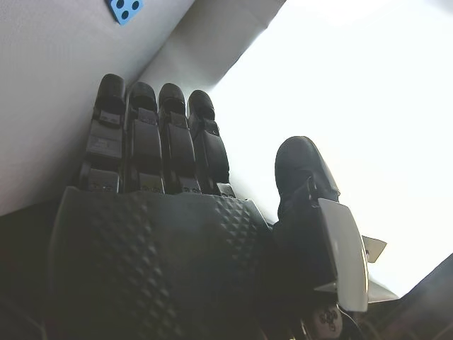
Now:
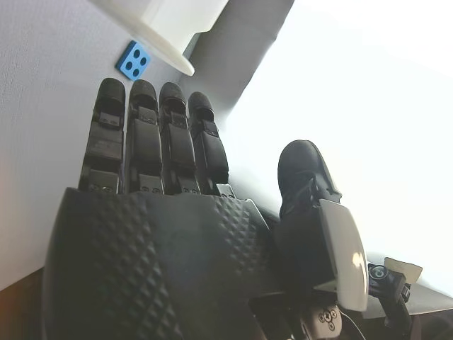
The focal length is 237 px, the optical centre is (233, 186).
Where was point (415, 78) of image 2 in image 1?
[382, 90]
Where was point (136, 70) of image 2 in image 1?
[127, 12]
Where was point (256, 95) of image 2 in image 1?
[241, 77]
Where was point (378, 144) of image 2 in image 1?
[344, 144]
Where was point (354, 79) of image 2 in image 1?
[333, 81]
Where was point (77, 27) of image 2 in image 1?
out of view
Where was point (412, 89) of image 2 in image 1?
[378, 99]
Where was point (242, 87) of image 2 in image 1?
[228, 66]
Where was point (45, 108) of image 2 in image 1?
[15, 16]
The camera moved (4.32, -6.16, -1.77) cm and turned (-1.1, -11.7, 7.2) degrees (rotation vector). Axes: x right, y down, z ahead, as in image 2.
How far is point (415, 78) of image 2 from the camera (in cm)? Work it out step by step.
Same point in image 1: (382, 90)
Lens distortion: too large to triangulate
Depth ≈ 49.9 cm
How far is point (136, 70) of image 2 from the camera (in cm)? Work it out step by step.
Same point in image 1: (127, 12)
Lens distortion: too large to triangulate
Depth ≈ 41.3 cm
